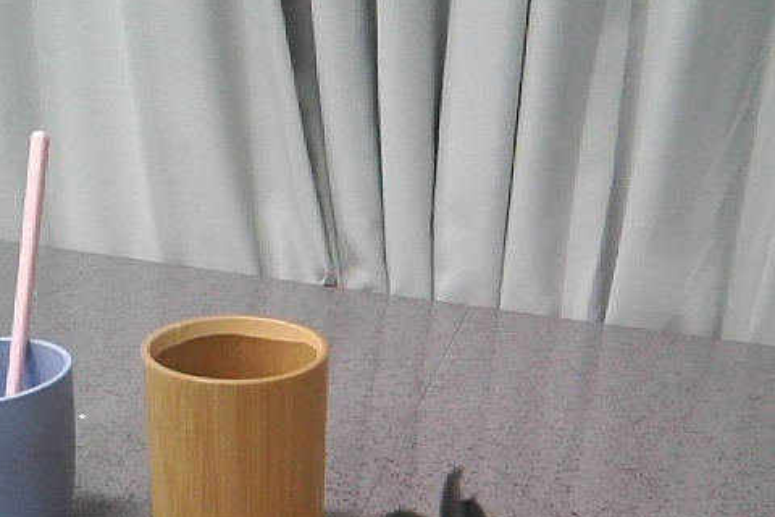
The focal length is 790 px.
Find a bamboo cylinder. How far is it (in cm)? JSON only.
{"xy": [236, 475], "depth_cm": 33.8}
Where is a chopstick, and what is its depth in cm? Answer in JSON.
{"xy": [25, 262], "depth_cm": 38.1}
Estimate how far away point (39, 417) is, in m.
0.365
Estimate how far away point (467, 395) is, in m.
0.632
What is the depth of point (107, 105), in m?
0.853
